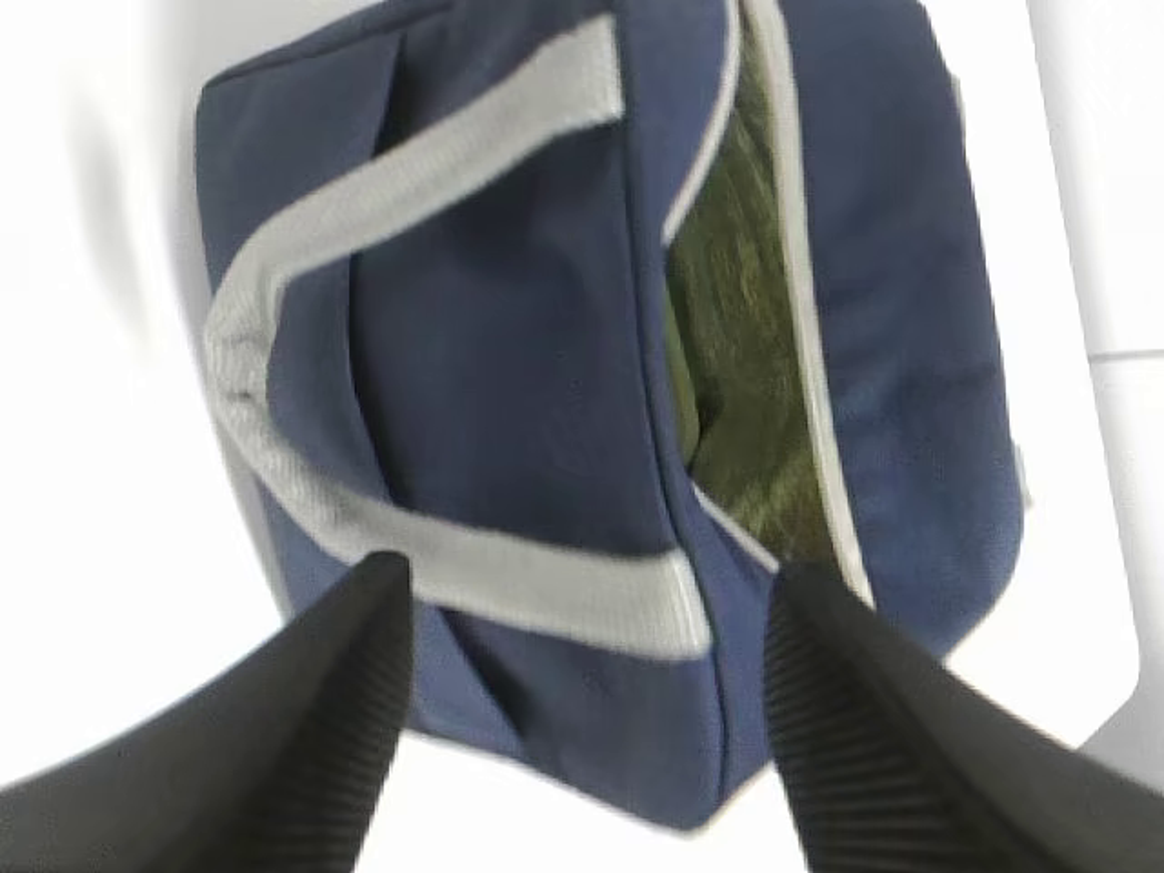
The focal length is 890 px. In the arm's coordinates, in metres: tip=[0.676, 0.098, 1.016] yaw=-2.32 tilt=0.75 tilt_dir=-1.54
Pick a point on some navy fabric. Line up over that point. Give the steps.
Navy fabric: pixel (899, 264)
Where the gripper would land: (213, 564)
Offset right in the image ≈ 0.151 m
Offset up in the image ≈ 0.093 m
Image right, in the arm's axes = (cos(yaw), sin(yaw)) = (cos(-2.32), sin(-2.32)) = (-0.681, -0.732)
Image up, in the arm's axes = (-sin(yaw), cos(yaw)) = (0.732, -0.681)
Move = offset right × image right + offset up × image up = 0.151 × (-0.681, -0.732) + 0.093 × (0.732, -0.681) = (-0.035, -0.174) m
New position = tip + move = (0.676, 0.098) + (-0.035, -0.174) = (0.641, -0.076) m
Distance to move = √((-0.035)² + (-0.174)²) = 0.177 m
Lined up already (within 0.02 m)? 0.177 ≥ 0.02, so no
